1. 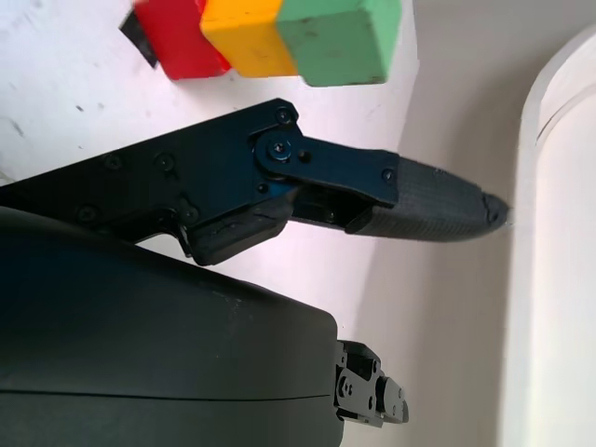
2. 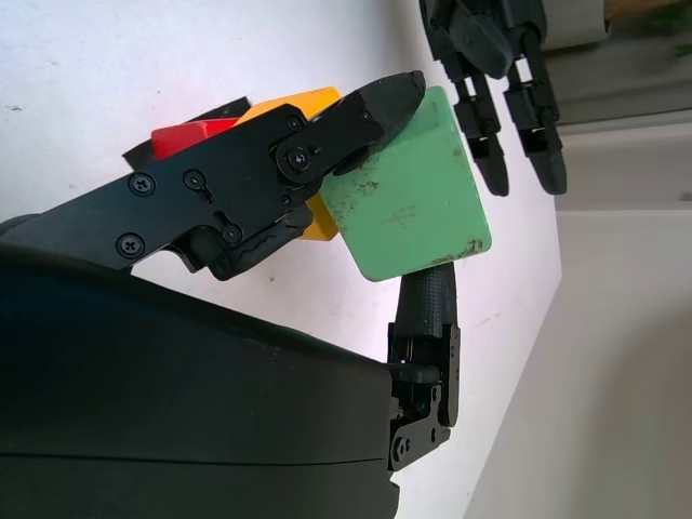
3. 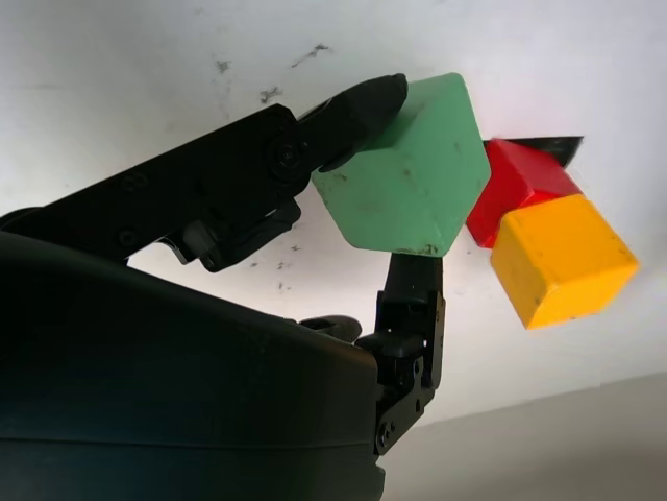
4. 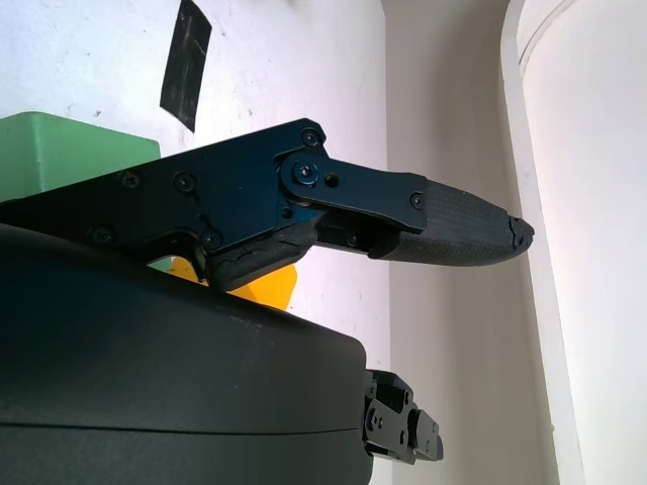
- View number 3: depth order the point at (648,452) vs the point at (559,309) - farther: The point at (648,452).
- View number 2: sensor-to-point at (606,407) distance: 0.923 meters.
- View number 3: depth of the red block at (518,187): 0.218 meters.
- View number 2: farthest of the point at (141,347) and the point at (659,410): The point at (659,410).
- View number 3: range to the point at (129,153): 0.195 meters.
